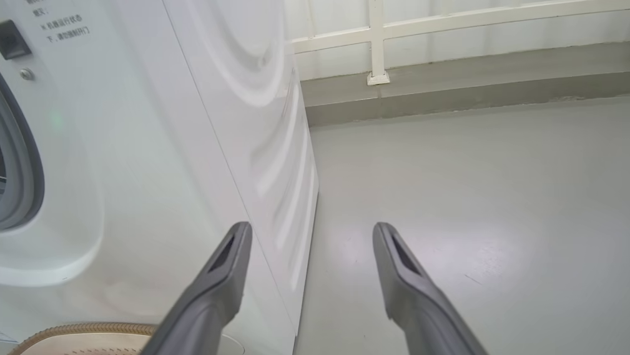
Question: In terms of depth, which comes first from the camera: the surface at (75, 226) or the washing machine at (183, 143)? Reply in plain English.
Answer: Of the surface at (75, 226) and the washing machine at (183, 143), the camera is closer to the washing machine at (183, 143).

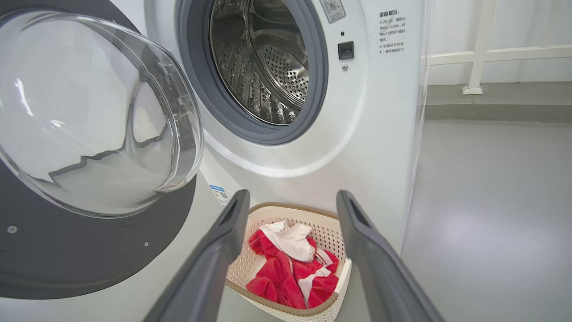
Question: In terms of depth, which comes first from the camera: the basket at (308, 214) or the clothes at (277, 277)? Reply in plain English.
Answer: Of the basket at (308, 214) and the clothes at (277, 277), the camera is closer to the clothes.

